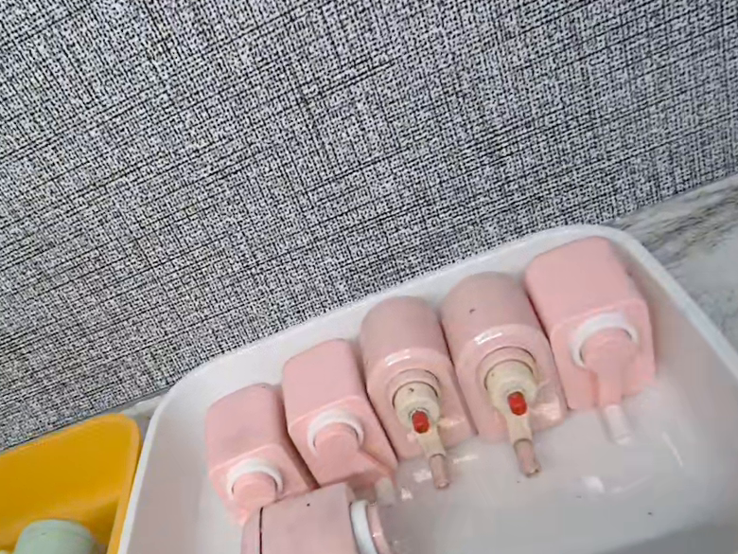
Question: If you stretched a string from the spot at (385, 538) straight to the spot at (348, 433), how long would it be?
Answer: 77 mm

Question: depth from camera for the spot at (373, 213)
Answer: 578 mm

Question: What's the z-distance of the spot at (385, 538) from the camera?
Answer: 321 mm

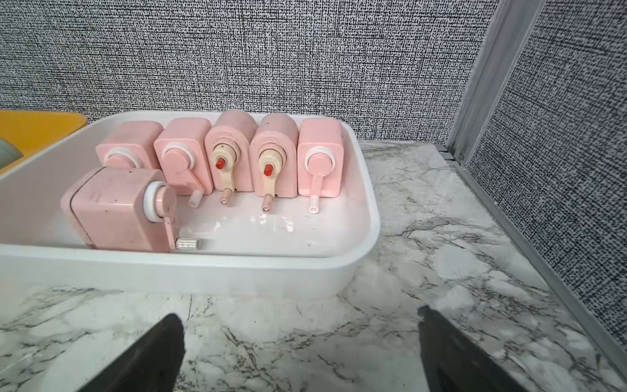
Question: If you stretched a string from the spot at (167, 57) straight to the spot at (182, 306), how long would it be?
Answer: 417 mm

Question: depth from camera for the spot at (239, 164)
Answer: 285 mm

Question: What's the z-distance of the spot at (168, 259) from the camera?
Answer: 160 mm

